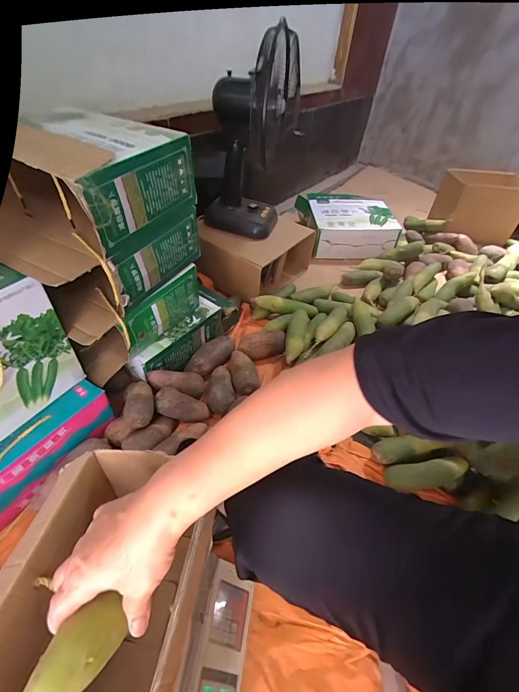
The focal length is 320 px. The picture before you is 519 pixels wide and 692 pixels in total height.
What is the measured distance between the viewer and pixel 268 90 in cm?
84.8

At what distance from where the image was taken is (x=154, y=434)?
0.735m

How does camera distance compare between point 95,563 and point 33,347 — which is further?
point 33,347

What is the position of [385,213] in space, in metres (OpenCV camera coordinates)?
(0.564, -0.593, 1.451)

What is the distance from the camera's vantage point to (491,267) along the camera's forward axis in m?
1.333

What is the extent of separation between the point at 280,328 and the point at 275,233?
37.1cm

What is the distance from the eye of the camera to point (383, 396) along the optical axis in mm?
231

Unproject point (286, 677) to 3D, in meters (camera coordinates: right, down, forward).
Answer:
(0.043, 0.515, 0.505)

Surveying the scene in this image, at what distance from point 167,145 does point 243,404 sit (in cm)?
57.0

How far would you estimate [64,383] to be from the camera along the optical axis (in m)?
0.675

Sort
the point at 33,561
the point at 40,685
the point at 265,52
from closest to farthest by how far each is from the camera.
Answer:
the point at 40,685 < the point at 33,561 < the point at 265,52

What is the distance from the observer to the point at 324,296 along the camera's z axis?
119.9cm

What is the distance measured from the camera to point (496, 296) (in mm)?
1153

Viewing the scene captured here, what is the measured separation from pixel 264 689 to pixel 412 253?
1.422 meters

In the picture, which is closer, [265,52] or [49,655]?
[49,655]

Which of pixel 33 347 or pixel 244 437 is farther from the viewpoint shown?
pixel 33 347

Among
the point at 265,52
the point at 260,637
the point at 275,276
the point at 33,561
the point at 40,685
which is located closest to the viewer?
the point at 40,685

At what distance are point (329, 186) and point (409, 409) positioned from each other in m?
2.174

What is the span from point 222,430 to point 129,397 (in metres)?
0.569

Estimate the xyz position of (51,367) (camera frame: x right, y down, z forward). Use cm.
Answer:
(-40.7, 4.2, 63.5)

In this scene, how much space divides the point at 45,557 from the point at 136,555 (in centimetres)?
14.1

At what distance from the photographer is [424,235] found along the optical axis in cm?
156.1

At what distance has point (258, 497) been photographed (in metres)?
0.274
